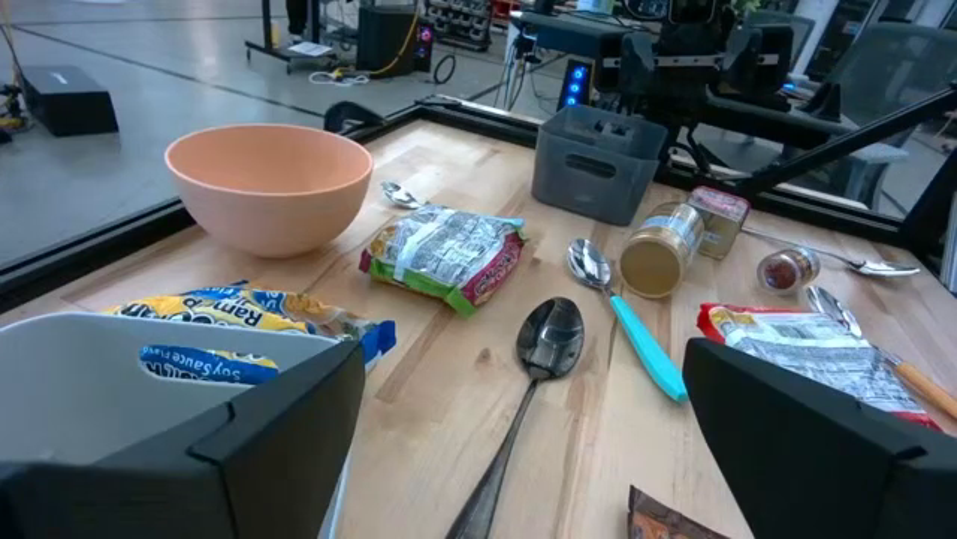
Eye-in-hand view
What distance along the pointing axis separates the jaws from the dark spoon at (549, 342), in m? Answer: 0.202
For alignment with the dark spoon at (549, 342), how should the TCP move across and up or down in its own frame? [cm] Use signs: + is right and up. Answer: (3.5, -10.3)
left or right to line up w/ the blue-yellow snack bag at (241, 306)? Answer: left
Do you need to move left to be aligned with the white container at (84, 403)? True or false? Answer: true
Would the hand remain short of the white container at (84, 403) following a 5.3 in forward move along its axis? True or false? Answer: false
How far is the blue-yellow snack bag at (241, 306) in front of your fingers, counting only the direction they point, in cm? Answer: 12.8
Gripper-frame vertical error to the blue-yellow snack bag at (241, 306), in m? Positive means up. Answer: -0.044
